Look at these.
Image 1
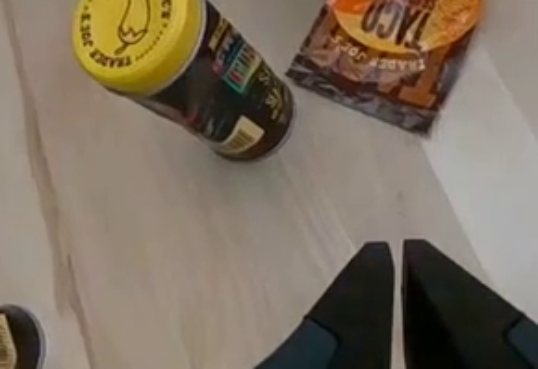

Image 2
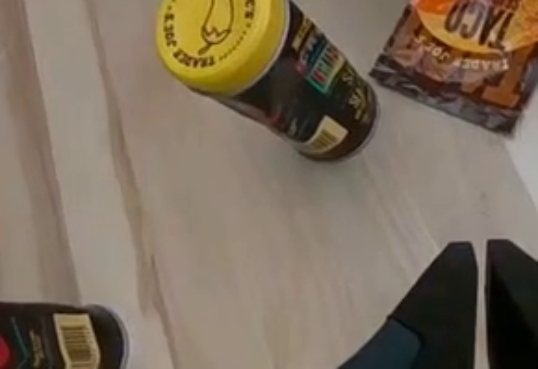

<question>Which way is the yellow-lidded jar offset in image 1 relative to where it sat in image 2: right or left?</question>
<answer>left</answer>
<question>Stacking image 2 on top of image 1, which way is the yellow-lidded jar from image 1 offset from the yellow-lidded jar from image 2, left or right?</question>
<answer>left</answer>
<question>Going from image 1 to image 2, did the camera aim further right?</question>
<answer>no</answer>
